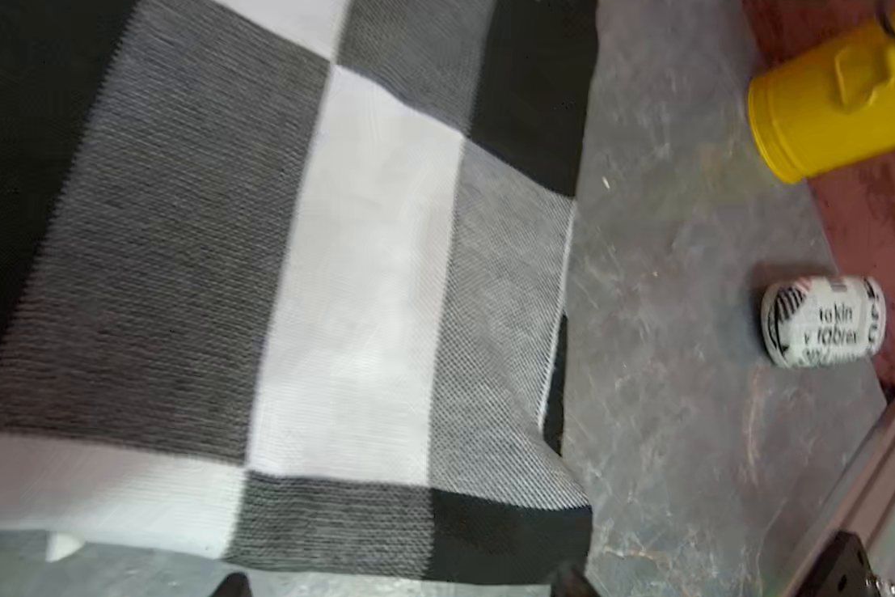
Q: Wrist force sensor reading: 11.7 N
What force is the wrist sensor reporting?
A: The wrist sensor is reporting a force of 11.7 N.
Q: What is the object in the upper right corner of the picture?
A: It is a yellow, rounded container that looks like a mug or a small pail.
Q: Lateral shift needed to align the end effector with the white printed roll at 821,322?
A: right by 298 millimeters
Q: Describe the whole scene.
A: A black, grey and white checked cloth covers much of a grey, marble-patterned surface. To its right are a yellow container and a small white cylindrical item with dark printing, with a reddish area beyond the edge of the surface. Dark tips, probably parts of the gripper, show along the bottom edge.
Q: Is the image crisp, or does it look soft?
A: The image looks somewhat soft and blurry, especially around the printed lettering.
Q: Along the approach axis only, how far from the fingertips to the white printed roll at 821,322?
A: 271 millimeters
